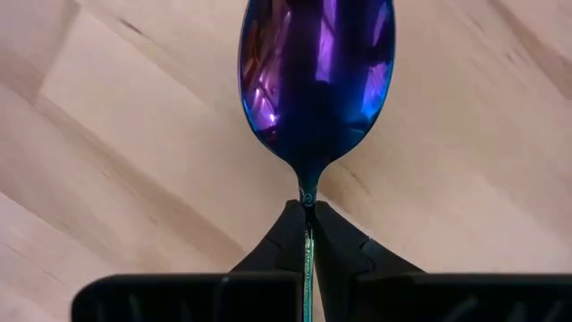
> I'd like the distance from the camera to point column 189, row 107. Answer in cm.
11.0
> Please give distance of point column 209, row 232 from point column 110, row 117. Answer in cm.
6.1
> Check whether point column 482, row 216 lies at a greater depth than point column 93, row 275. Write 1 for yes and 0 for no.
0
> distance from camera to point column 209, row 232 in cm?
12.3
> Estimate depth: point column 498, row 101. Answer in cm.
10.0
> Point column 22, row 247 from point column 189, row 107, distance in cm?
10.8
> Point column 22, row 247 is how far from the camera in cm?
13.4
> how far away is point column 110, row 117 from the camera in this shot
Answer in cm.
11.4
